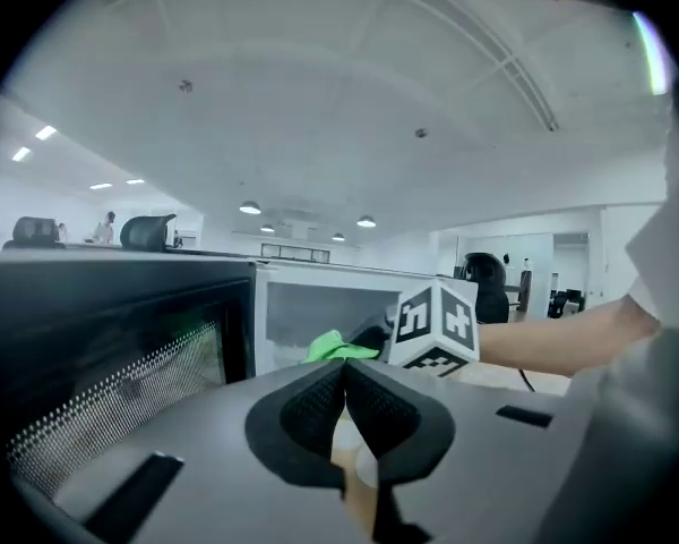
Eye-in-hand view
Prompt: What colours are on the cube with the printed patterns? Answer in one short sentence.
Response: The cube is white with black patterns.

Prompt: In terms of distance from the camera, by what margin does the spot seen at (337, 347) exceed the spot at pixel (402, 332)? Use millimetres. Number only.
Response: 88

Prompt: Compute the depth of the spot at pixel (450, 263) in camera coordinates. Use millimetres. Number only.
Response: 4516

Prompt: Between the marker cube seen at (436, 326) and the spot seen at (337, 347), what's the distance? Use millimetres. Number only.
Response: 163

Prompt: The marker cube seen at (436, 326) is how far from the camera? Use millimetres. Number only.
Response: 121

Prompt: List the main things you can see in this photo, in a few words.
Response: Gripper fingers, green cloth, patterned cube, person's arm, office chairs, ceiling lights.

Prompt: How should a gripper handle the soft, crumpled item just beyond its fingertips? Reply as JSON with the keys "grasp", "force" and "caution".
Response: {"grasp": "pinch a raised fold between the fingertips", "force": "light but firm enough that it does not slip", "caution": "keep clear of the person's arm and the marker cube close by"}

